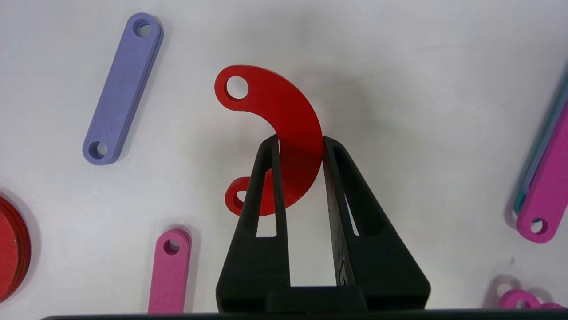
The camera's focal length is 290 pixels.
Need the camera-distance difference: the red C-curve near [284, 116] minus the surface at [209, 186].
-4.4 cm.
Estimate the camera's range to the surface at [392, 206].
16.8 cm.
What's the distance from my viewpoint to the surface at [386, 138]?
16.9 cm.
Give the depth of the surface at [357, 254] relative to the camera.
7.4 cm.
